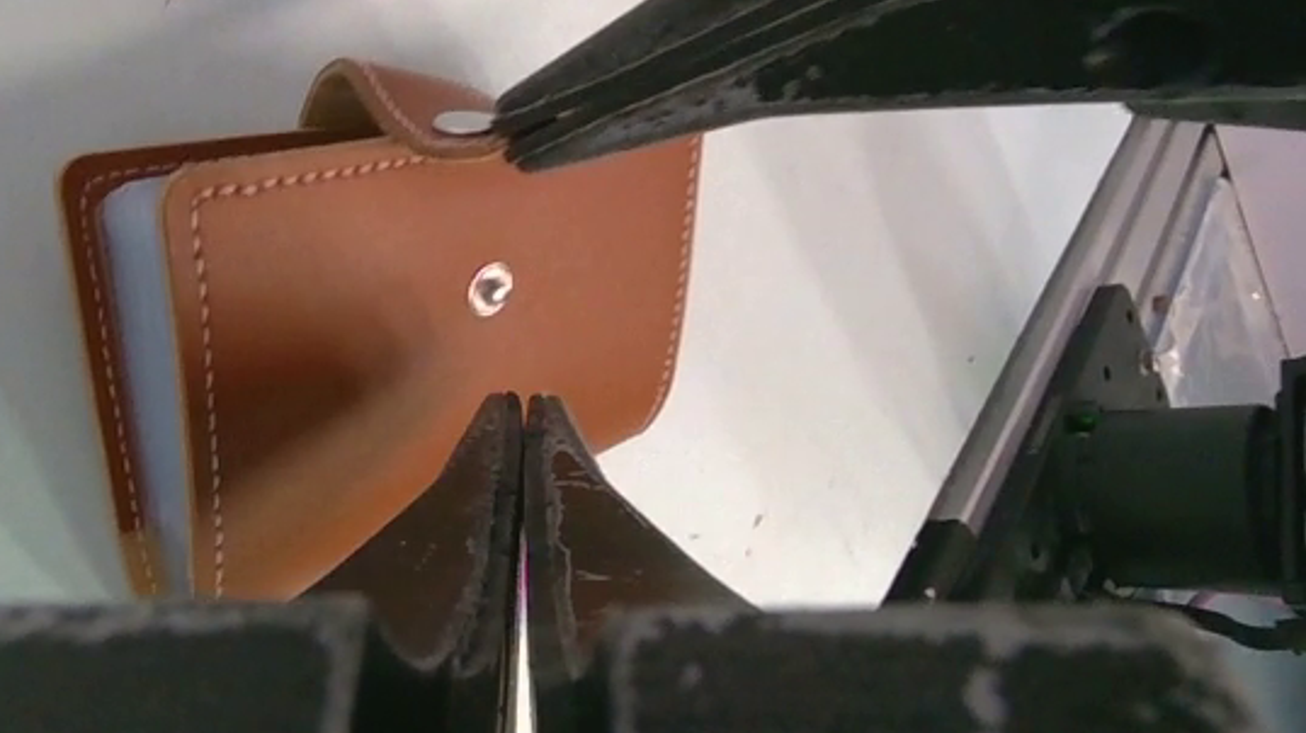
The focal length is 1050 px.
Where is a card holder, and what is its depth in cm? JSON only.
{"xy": [404, 277], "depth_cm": 14.9}
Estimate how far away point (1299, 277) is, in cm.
59.7
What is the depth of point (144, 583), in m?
0.16
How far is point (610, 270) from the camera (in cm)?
17.8
